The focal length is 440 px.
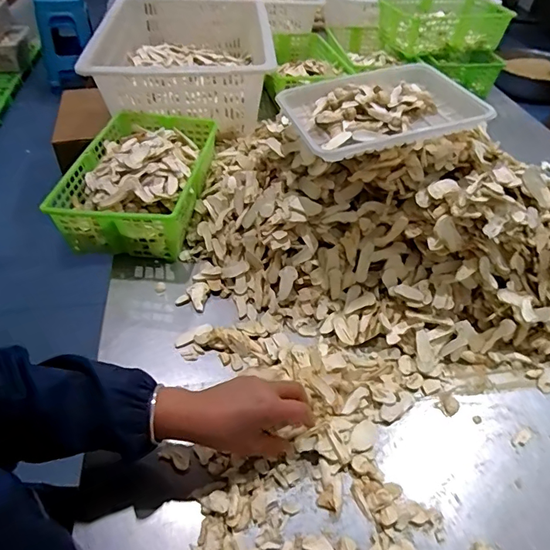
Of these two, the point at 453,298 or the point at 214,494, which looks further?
the point at 453,298

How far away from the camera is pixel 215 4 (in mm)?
1373

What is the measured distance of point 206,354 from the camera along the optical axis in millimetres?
619

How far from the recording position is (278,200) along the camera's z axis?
712 millimetres

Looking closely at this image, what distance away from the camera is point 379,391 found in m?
0.57

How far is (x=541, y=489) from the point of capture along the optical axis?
1.668 feet

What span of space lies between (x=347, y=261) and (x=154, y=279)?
316 millimetres

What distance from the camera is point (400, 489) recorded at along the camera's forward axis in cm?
49.2

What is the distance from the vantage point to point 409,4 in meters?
1.42

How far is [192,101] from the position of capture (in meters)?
1.05

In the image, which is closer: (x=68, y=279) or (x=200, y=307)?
(x=200, y=307)

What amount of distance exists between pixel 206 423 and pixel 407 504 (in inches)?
9.37

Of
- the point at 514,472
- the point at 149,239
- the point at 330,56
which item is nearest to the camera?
the point at 514,472

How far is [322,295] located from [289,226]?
121 millimetres

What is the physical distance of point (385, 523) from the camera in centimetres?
46.1

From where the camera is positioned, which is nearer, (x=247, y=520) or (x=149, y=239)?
(x=247, y=520)

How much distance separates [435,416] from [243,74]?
31.02 inches

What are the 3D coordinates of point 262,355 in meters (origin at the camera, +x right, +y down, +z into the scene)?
(-0.018, 0.111, 0.608)

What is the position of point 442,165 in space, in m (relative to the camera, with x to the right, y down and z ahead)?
(0.235, -0.154, 0.613)

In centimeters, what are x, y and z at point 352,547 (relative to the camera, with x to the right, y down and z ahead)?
(7.8, 27.5, 44.1)

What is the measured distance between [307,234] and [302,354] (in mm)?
198

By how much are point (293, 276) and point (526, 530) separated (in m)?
0.42

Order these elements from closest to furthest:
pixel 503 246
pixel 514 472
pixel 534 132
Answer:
pixel 514 472, pixel 503 246, pixel 534 132
